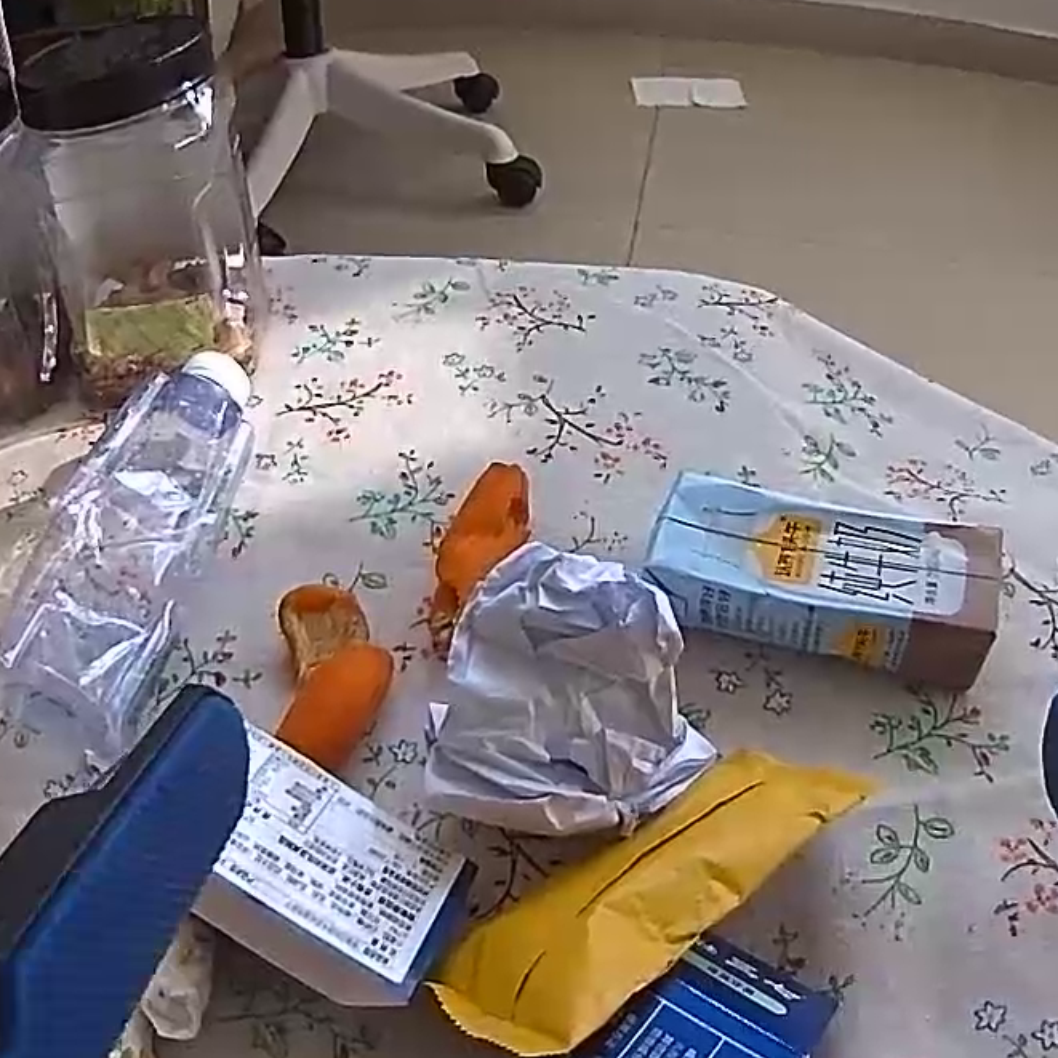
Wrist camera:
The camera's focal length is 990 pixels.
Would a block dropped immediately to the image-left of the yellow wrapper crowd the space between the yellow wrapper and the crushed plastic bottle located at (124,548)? yes
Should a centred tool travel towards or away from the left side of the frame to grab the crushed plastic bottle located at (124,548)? towards
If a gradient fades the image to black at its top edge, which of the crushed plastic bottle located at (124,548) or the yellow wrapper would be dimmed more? the crushed plastic bottle
